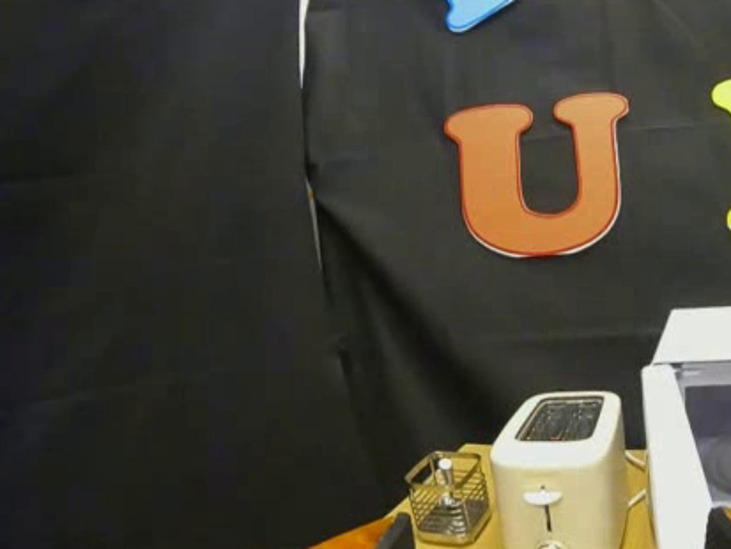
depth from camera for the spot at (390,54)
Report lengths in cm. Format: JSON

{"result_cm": 93.6}

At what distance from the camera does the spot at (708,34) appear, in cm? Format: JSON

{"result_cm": 70.1}

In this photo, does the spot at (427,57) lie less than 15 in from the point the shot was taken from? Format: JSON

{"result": false}

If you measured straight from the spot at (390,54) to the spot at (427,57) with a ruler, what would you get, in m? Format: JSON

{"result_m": 0.071}

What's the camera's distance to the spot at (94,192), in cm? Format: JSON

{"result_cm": 71.7}

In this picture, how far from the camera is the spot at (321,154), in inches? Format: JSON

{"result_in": 38.9}

